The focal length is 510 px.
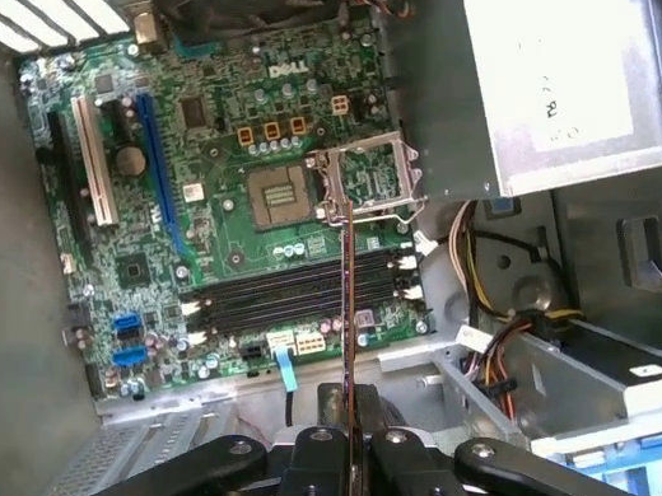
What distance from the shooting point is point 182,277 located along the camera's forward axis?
0.35 meters

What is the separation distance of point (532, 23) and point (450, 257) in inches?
7.36

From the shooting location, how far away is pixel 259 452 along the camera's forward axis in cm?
10.8

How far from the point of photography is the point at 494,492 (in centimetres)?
10.2

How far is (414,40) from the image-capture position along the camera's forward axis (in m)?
0.29

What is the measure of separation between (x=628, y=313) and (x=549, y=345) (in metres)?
0.05

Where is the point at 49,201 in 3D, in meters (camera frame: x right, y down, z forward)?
(-0.195, -0.032, 0.338)

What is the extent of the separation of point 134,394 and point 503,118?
1.005 feet

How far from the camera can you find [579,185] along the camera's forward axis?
331mm

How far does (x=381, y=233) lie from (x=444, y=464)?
251 mm

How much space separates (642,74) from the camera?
0.21 meters

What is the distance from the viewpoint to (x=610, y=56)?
0.697ft

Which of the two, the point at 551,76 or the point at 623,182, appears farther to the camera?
the point at 623,182

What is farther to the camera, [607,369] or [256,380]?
[256,380]

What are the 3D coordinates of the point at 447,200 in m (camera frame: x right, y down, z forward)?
(0.066, -0.027, 0.290)

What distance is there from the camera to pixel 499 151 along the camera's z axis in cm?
21.2

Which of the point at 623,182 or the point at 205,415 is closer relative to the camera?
the point at 623,182

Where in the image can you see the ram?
[346, 317]
